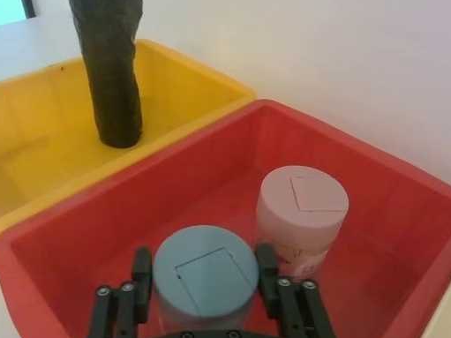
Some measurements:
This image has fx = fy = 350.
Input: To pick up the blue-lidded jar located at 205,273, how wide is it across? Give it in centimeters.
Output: The blue-lidded jar located at 205,273: about 4.9 cm.
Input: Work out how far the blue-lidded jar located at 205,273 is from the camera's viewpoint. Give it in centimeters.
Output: Depth: 16.1 cm.
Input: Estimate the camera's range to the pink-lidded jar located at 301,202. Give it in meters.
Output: About 0.192 m.
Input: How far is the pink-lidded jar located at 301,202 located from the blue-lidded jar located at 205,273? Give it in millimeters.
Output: Somewhere around 70 mm.
